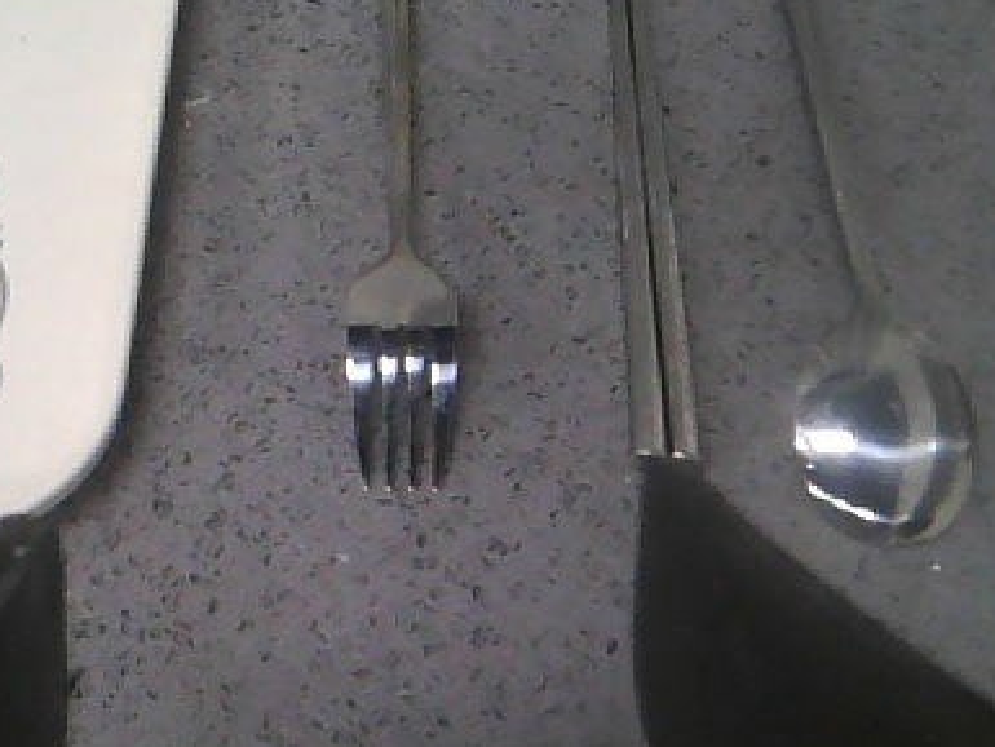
Left or right: where is the spoon relative to the jaws?
=> right
How far to go forward till I'm level with the spoon?
=> 14.5 centimeters
